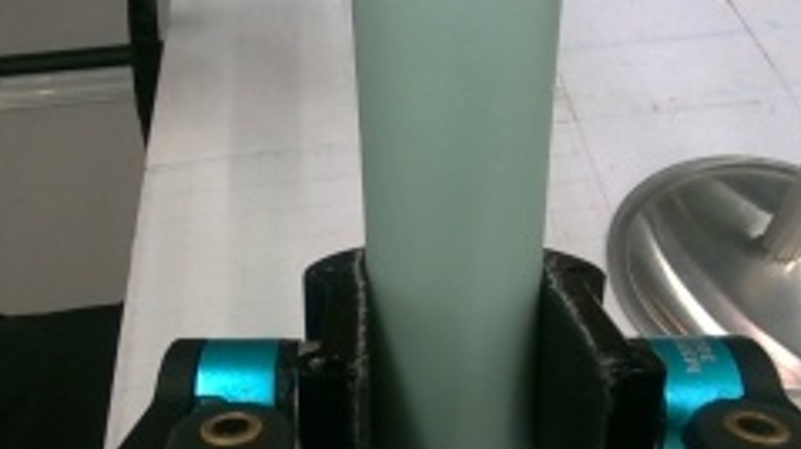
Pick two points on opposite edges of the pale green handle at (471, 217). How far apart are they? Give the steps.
Real size ≈ 2.2 cm
Edges: (366, 217), (544, 217)
Size in the image = 544 - 366 = 178 px
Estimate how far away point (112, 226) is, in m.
1.271
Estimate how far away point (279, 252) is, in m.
0.370
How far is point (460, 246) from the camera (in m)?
0.085
